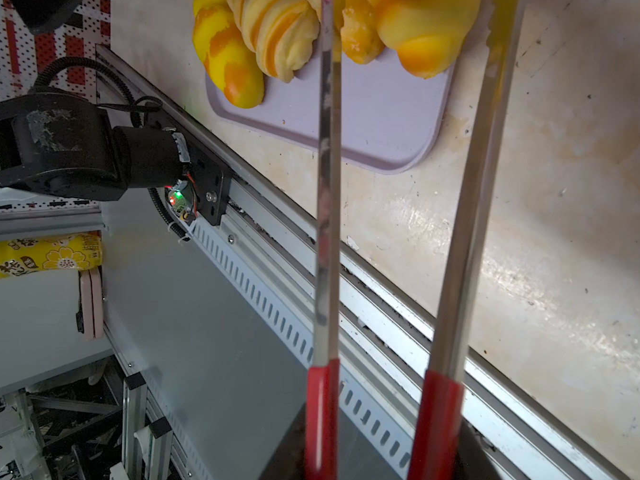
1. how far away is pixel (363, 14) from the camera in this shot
18.9cm
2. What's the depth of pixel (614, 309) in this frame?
13.8cm
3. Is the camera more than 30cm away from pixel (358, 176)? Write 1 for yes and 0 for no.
0
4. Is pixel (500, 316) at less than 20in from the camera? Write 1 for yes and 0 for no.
1
